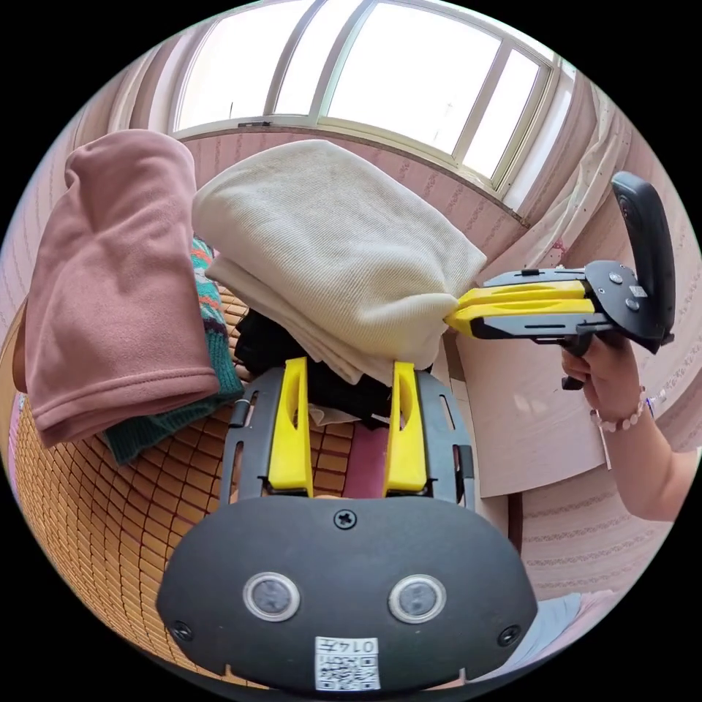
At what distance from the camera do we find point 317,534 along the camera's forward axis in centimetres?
4.1

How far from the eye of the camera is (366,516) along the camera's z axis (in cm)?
4.6

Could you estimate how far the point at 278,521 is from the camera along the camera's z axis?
43 millimetres

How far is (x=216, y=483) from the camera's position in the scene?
234mm

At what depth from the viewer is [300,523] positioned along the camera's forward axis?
0.143ft

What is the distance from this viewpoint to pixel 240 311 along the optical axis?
0.404 m

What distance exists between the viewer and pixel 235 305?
0.410 m

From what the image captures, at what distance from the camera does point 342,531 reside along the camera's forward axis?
0.139ft

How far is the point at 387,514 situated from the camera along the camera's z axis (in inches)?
1.81
